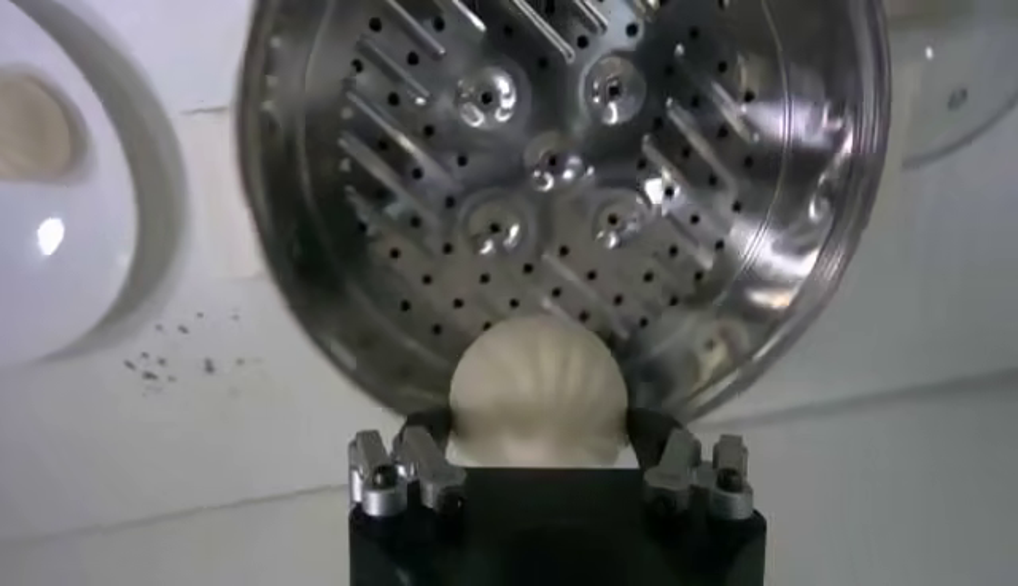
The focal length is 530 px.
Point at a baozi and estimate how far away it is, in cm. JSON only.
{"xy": [536, 386], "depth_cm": 22.9}
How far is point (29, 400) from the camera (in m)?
0.488
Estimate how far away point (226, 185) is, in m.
0.259
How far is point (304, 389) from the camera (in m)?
0.508
